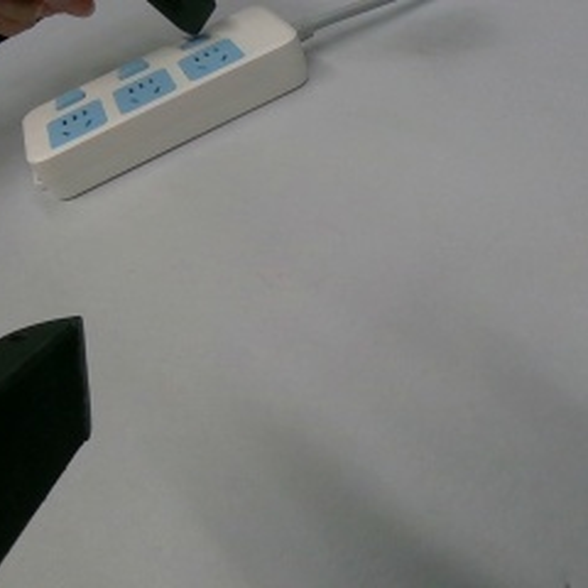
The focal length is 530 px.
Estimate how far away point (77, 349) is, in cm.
9.1
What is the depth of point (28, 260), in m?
0.280
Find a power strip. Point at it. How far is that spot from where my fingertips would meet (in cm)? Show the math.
Where the fingertips would meet: at (330, 324), depth ≈ 11.2 cm
Power strip: at (175, 91), depth ≈ 28.6 cm
Ahead = object depth − fingertip depth = 28.6 − 11.2 = 17.4 cm
Right of the fingertips ≈ -7.0 cm
Down from the fingertips ≈ -11.5 cm
Distance = √(ahead² + right² + down²) = √(17.4² + (-7.0)² + (-11.5)²) = 22.0 cm
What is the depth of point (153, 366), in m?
0.214
